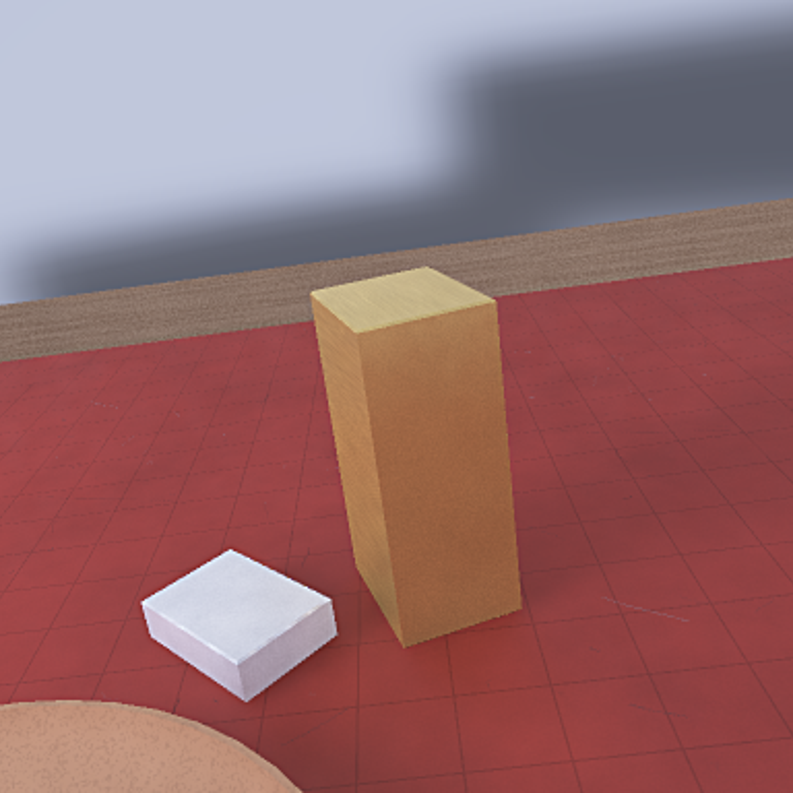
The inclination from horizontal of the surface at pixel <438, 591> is 90°.
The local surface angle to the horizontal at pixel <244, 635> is 0°.
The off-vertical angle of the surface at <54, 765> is 59°.
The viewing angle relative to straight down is 68°.
